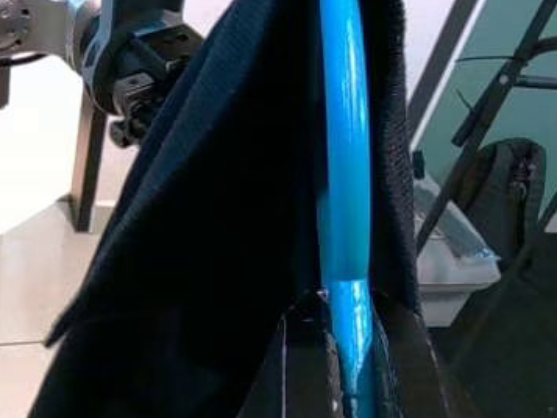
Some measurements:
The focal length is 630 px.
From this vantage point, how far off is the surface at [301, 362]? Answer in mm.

Somewhere near 78mm.

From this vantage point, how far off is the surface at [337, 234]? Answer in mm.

Somewhere near 88mm.

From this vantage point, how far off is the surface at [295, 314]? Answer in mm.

Somewhere near 88mm.

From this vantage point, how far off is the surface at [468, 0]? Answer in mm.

Somewhere near 1116mm.

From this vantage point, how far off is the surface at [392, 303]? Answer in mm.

Somewhere near 92mm.

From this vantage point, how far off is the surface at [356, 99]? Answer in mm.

Somewhere near 88mm.

